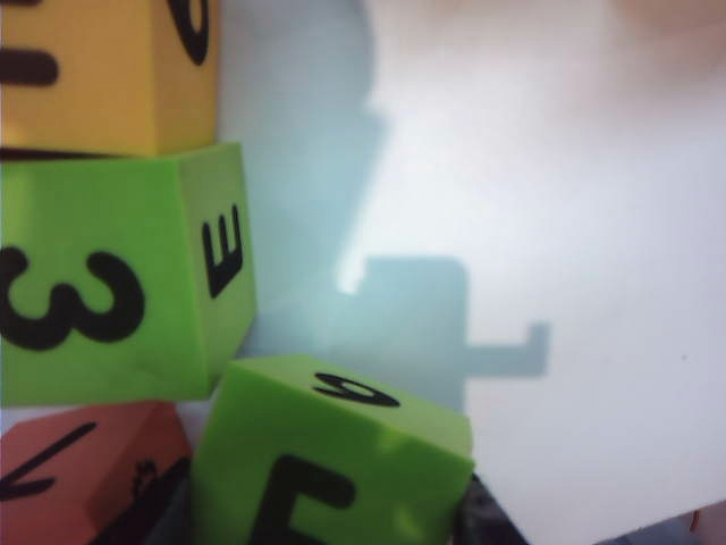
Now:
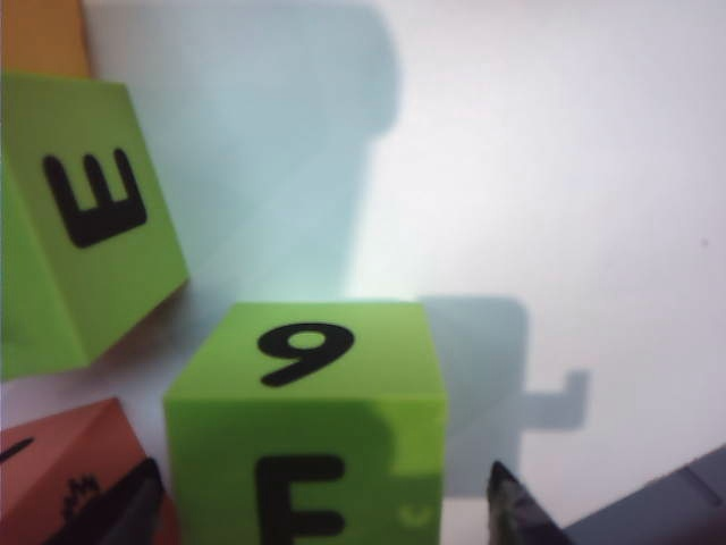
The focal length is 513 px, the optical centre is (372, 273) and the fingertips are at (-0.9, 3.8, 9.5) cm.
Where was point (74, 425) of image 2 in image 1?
[138, 415]
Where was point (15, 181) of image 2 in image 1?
[190, 245]
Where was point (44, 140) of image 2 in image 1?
[203, 208]
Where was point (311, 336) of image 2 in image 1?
[361, 389]
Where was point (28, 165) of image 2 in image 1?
[195, 232]
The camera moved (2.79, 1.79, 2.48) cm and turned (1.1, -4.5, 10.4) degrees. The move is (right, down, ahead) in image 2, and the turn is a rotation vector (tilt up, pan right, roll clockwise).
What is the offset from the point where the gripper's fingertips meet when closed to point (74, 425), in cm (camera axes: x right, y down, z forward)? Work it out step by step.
In image 1: (138, 415)
Lens distortion: small
Without the rotation = (138, 415) rotated by (-1.1, 4.5, -10.4) degrees = (213, 457)
Shift in x = 213 - 74 = 139 px
Pixels from centre = 213 - 372 = -159 px
Depth = (focal length · move right - pixels from centre · move ahead) / shift = (513 · 2.79 - (-159) · 2.48) / 139 = (1431.27 - (-394.32)) / 139 = 1825.59 / 139 = 13.1 cm
Right of the camera = (x - centre x) · depth / focal length = (74 - 372) · 13.1 / 513 = -7.6 cm
Down from the camera = (y - centre y) · depth / focal length = (425 - 273) · 13.1 / 513 = 3.9 cm
Offset = (right, down, depth) - fingertips = (-7.6, 3.9, 13.1) - (-0.9, 3.8, 9.5) = (-6.7, 0.1, 3.6) cm
Would closing now pinch that exact spot? no
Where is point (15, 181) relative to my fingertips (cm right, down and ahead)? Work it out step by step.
In image 1: (190, 245)
Lens distortion: small
Without the rotation = (190, 245) rotated by (-1.1, 4.5, -10.4) degrees = (233, 284)
Shift in x = 233 - 15 = 218 px
Pixels from centre = 233 - 372 = -139 px
Depth = (focal length · move right - pixels from centre · move ahead) / shift = (513 · 2.79 - (-139) · 2.48) / 218 = (1431.27 - (-344.72)) / 218 = 1775.99 / 218 = 8.1 cm
Right of the camera = (x - centre x) · depth / focal length = (15 - 372) · 8.1 / 513 = -5.6 cm
Down from the camera = (y - centre y) · depth / focal length = (181 - 273) · 8.1 / 513 = -1.5 cm
Offset = (right, down, depth) - fingertips = (-5.6, -1.5, 8.1) - (-0.9, 3.8, 9.5) = (-4.7, -5.3, -1.4) cm
Would closing now pinch that exact spot? no
